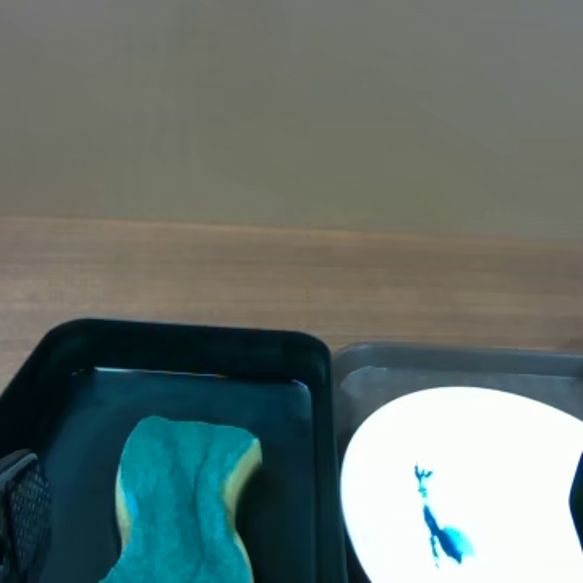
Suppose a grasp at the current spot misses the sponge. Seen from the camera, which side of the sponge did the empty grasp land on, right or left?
right
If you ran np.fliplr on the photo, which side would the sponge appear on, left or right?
right
